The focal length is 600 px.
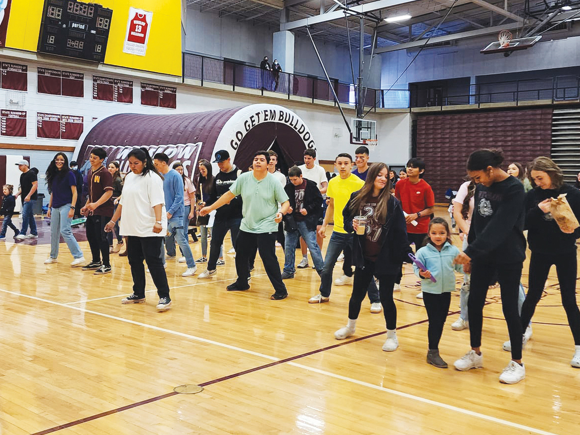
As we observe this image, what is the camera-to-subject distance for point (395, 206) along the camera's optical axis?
487 cm

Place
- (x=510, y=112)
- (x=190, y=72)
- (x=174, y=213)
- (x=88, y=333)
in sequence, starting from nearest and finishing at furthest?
(x=88, y=333) → (x=174, y=213) → (x=190, y=72) → (x=510, y=112)

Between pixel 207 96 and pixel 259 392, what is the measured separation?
19895 mm

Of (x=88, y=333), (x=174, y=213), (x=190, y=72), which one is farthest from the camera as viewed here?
(x=190, y=72)

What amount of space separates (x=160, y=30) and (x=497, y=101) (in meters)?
16.3

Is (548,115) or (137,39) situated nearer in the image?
(137,39)

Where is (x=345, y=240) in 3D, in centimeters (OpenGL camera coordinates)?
(58, -24, -634)

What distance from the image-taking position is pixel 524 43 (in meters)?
19.9

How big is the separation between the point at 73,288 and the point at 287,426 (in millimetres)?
4646

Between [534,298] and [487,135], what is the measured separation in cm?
2358

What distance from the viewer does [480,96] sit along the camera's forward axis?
94.3 feet

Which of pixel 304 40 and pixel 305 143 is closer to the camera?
pixel 305 143

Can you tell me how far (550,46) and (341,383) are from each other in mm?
26669

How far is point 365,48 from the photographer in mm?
30247

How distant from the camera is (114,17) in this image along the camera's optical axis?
1864cm

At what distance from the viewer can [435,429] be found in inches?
129

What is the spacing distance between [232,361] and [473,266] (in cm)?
185

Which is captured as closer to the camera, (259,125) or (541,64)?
(259,125)

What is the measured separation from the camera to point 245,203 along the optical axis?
6.97 metres

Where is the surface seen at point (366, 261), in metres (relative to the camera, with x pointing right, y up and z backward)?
(0.62, -0.35, -4.90)

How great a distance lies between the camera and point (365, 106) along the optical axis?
28726 millimetres

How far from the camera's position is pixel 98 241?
830 cm

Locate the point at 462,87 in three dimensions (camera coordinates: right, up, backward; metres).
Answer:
(8.54, 6.45, -30.04)
